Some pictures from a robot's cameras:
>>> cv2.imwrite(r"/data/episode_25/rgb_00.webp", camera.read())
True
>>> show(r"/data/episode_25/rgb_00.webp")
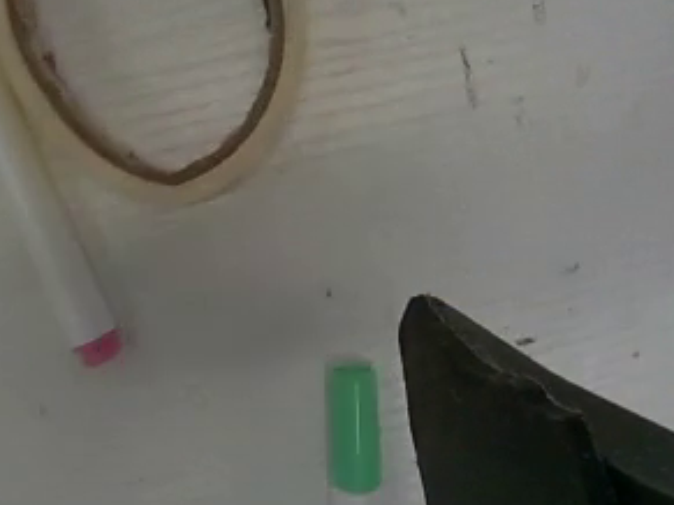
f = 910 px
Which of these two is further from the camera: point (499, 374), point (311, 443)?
point (311, 443)
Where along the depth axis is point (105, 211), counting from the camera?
about 23.1 cm
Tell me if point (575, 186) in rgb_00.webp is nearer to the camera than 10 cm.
no
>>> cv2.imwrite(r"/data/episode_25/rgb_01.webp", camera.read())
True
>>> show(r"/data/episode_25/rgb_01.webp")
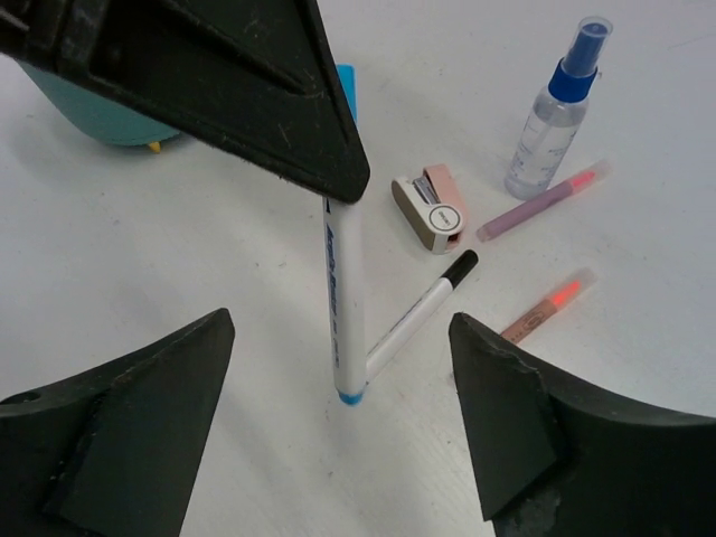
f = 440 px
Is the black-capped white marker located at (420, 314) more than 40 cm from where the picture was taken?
no
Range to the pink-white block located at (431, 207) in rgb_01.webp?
about 30.3 cm
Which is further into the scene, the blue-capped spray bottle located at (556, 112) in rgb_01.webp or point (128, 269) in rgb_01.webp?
point (128, 269) in rgb_01.webp
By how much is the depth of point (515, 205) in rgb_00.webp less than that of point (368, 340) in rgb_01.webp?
5.4 cm
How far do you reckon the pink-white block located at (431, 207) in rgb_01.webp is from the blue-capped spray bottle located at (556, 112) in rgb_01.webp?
about 9.5 cm
